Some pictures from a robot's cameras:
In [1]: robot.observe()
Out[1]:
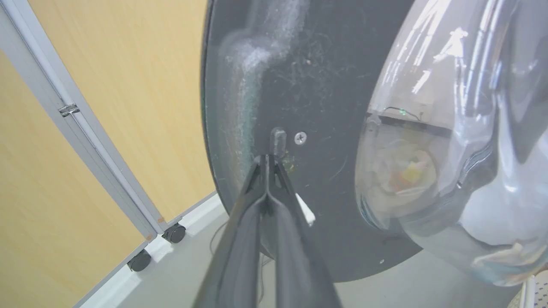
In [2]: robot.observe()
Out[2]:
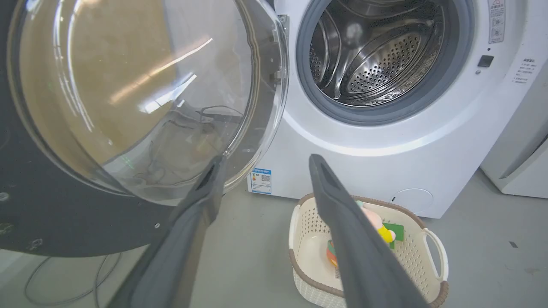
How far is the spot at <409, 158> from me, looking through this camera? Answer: roughly 516 millimeters
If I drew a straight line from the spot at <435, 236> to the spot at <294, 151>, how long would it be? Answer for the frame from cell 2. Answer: roughly 363 millimeters
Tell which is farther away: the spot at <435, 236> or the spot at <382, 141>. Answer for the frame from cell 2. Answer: the spot at <382, 141>
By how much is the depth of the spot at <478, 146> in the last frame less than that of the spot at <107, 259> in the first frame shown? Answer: 187 millimeters
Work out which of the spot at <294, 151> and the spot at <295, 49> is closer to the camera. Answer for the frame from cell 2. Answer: the spot at <295, 49>
